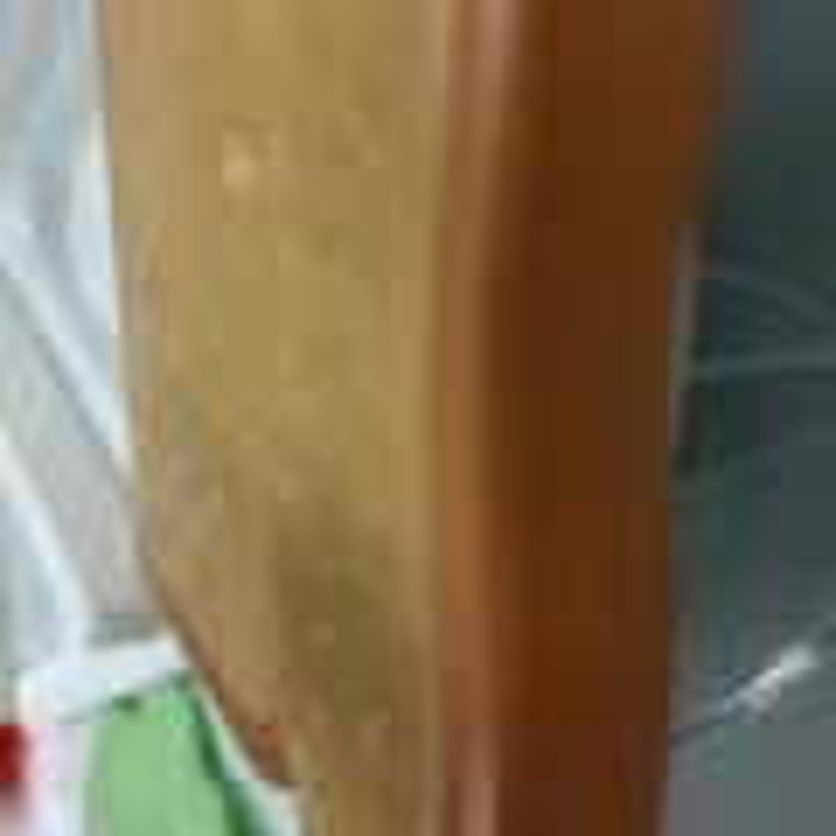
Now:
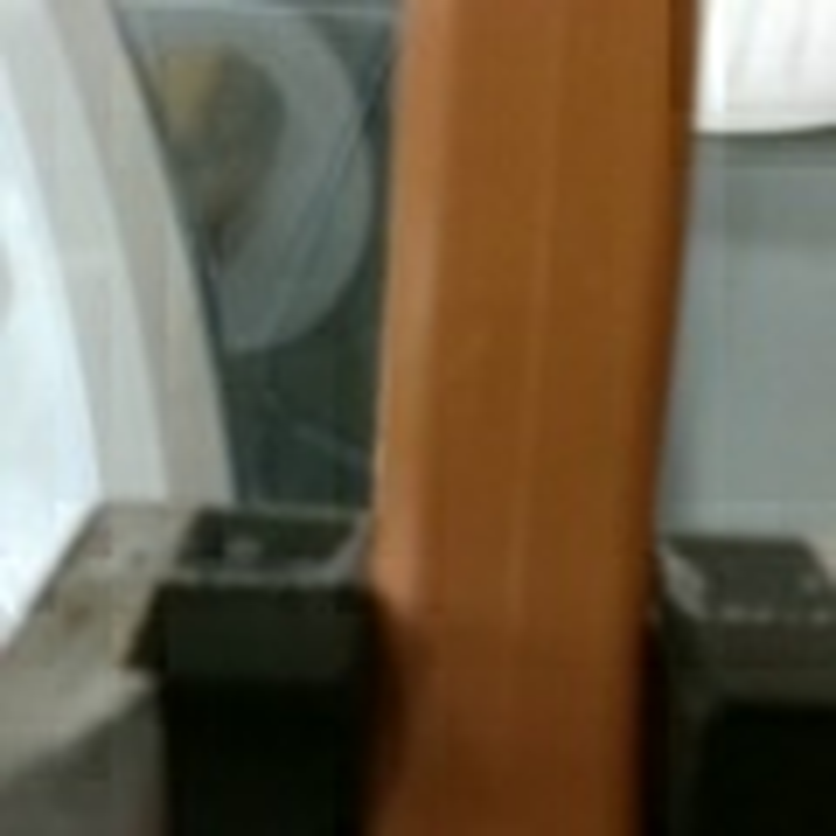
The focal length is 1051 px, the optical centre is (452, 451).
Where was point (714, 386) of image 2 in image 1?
out of view
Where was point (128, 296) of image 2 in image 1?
out of view
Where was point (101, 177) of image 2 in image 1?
out of view
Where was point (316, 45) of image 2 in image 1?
out of view
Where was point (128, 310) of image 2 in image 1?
out of view
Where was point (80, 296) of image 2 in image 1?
out of view
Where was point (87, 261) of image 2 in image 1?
out of view
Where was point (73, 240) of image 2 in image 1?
out of view
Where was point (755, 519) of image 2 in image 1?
out of view
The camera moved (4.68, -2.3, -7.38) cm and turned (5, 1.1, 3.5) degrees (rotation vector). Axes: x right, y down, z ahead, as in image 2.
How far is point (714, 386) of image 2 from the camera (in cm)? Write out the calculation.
In image 1: out of view, so can't triangulate
Depth by eye ~ 18.5 cm
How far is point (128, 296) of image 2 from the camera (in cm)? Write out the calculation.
In image 1: out of view, so can't triangulate
Depth by eye ~ 14.7 cm
